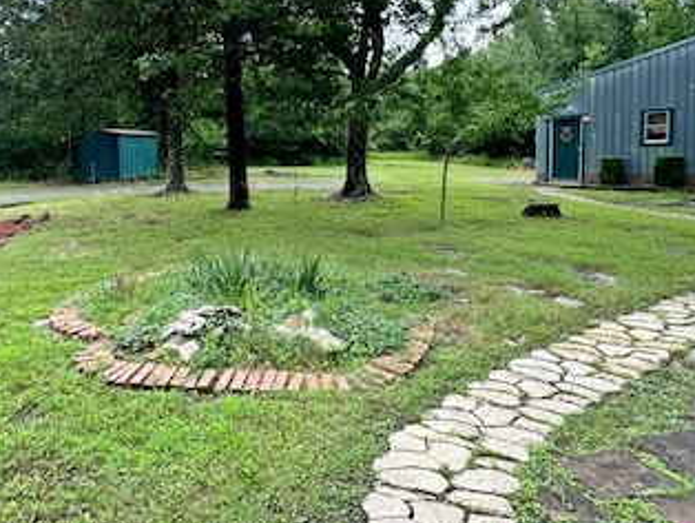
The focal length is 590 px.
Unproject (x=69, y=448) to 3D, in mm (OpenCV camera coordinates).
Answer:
(-1127, 750, 2302)

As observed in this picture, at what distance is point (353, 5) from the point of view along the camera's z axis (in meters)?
8.50

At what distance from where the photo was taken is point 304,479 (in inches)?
88.5

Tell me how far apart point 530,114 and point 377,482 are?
23.3ft

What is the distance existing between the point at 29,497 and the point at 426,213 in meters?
8.47

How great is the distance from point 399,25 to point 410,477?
9491mm

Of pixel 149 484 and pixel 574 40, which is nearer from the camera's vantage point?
pixel 149 484

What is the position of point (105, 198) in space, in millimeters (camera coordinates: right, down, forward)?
(-5581, -1443, 12711)

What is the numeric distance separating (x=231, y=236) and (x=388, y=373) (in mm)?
4594

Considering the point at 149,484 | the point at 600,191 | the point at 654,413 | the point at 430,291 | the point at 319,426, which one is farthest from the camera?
the point at 600,191

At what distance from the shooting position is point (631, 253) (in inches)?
277

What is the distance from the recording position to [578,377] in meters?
3.49

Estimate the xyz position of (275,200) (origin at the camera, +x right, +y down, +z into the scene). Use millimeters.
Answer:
(-1535, -1267, 11910)

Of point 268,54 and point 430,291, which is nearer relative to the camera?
point 430,291

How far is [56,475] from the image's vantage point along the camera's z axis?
83.8 inches

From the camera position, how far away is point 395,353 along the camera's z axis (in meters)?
3.57

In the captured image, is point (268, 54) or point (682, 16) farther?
point (682, 16)

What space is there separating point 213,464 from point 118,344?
1416mm

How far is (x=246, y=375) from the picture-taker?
3.11 metres

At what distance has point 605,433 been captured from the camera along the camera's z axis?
288 centimetres

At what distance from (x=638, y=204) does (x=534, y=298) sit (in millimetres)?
8454

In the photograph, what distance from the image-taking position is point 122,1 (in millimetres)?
7402

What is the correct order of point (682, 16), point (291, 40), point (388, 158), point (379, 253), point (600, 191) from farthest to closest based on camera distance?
point (388, 158) → point (682, 16) → point (600, 191) → point (291, 40) → point (379, 253)
